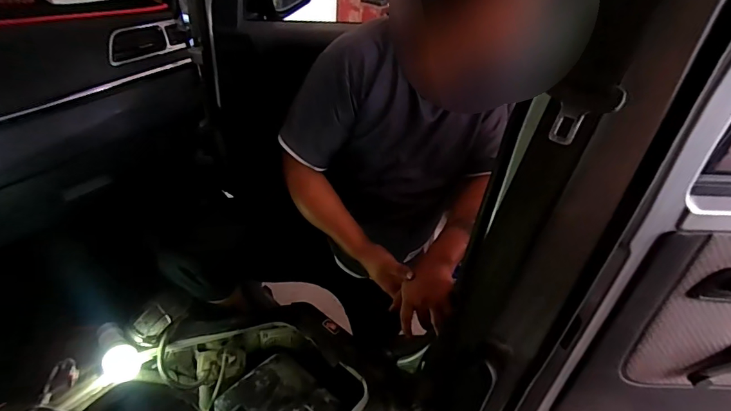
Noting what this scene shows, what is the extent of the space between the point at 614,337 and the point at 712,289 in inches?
5.77

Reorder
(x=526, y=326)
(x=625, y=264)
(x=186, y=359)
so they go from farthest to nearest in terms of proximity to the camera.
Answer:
(x=186, y=359) → (x=526, y=326) → (x=625, y=264)

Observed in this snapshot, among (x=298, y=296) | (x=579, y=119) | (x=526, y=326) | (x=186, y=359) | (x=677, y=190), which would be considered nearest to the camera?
(x=579, y=119)

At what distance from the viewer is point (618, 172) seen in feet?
1.672

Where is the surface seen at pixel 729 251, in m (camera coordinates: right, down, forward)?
(0.473, 0.060, 0.580)

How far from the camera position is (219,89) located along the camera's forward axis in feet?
3.651

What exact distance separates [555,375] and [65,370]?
0.882 m

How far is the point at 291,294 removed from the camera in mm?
1808

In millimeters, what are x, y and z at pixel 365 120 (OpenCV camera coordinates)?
(-2, -153, 777)

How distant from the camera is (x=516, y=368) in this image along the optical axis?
714mm

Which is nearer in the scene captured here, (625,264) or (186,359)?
(625,264)

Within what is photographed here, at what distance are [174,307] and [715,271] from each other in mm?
909

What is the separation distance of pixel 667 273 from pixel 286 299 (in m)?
1.445

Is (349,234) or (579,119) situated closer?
(579,119)

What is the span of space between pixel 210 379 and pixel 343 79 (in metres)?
0.650

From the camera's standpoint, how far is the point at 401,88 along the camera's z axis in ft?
2.485

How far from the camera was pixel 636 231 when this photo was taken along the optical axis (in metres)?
0.553

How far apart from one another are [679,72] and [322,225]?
1.898ft

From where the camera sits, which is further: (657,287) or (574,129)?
(657,287)

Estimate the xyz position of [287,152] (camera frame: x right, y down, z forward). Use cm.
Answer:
(-15.1, -10.0, 81.7)

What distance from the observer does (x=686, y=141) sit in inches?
19.48

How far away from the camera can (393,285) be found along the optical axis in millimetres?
787

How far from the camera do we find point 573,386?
76.2 centimetres
